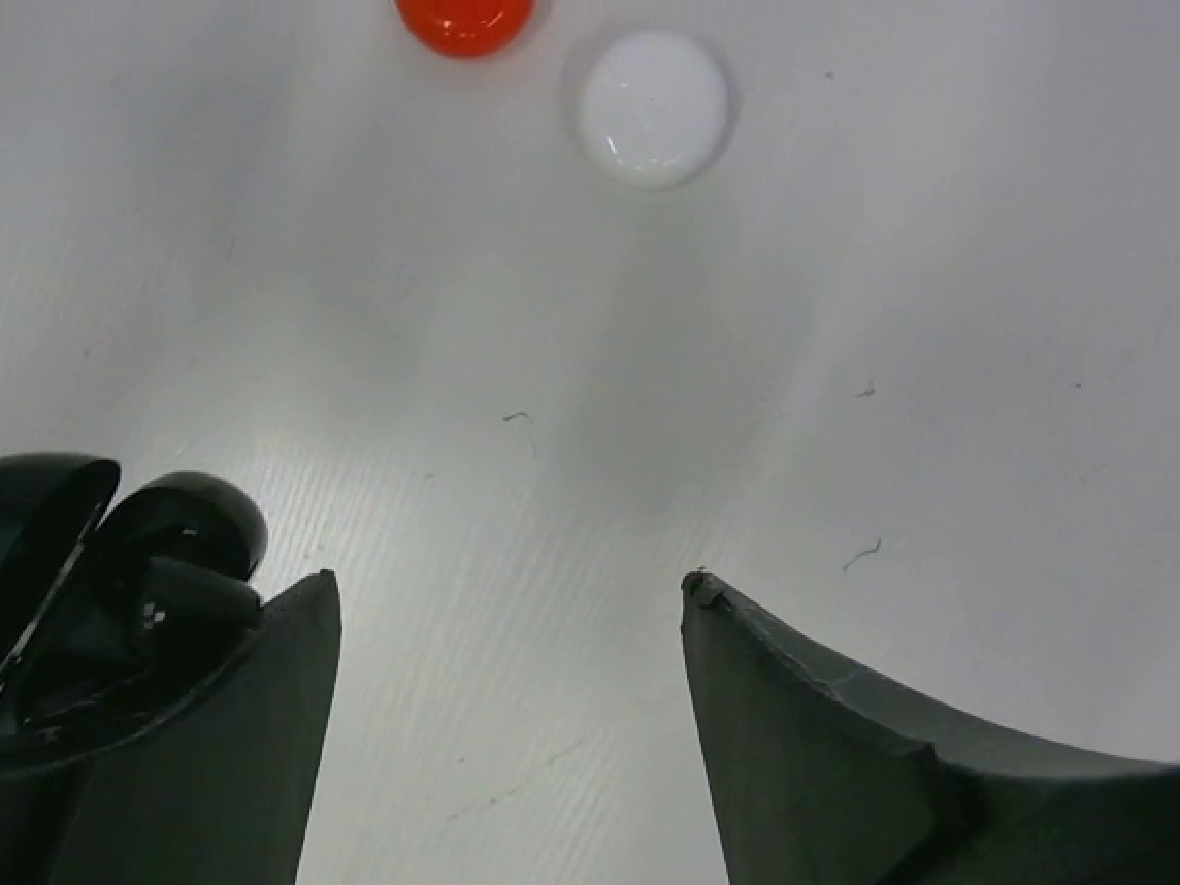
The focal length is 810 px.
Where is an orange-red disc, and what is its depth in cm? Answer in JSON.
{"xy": [463, 29], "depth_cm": 26.3}
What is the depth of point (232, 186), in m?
0.29
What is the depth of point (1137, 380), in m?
0.27
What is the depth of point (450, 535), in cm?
30.4
